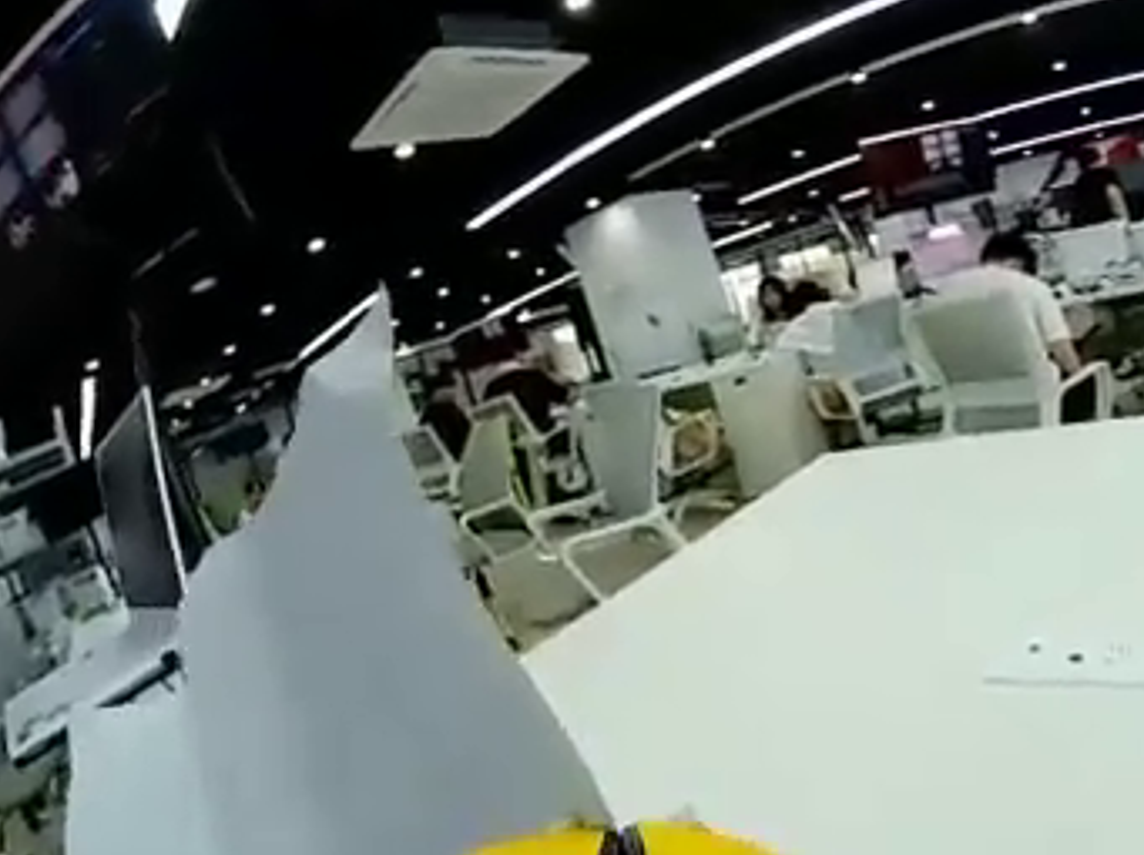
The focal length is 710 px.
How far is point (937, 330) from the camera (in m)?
2.182
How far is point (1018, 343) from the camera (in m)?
1.917
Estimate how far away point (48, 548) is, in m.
3.523
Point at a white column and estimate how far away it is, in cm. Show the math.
Location: (642, 249)
Endpoints: (590, 303), (717, 261)
Apparent span = √((717 - 590)² + (303 - 261)²) = 134 px
Physical span ≈ 101.8 cm
Distance from the camera = focal length · physical span / apparent span = 710 · 101.8 / 134 = 539.4 cm
